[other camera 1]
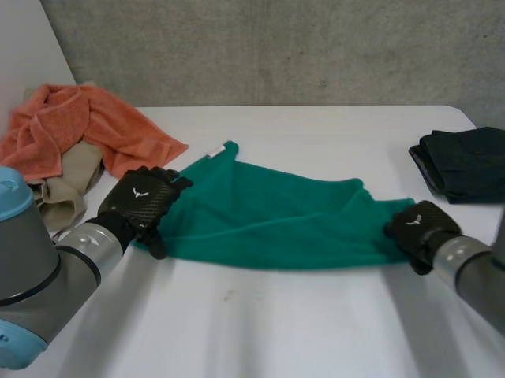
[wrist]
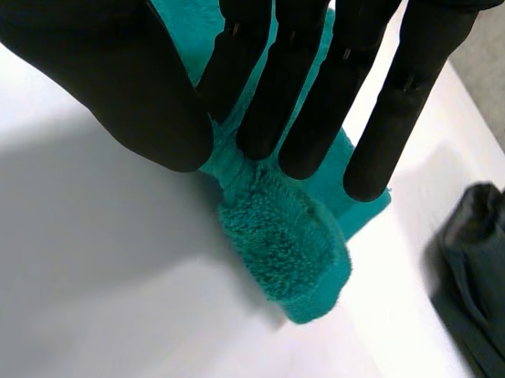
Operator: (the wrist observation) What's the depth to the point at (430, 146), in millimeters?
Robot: 401
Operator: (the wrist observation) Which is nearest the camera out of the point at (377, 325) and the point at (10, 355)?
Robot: point at (10, 355)
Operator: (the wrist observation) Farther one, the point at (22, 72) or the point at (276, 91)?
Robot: point at (22, 72)
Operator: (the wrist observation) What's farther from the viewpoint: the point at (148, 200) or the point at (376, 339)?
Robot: point at (376, 339)
